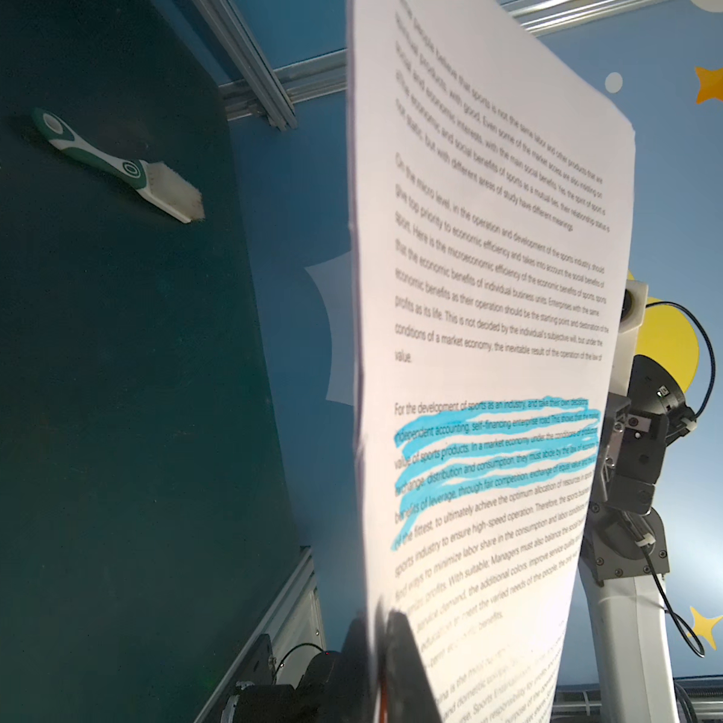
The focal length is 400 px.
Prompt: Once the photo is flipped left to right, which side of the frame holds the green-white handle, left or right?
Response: Right

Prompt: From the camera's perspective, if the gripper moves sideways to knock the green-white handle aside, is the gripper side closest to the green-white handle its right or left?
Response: Left

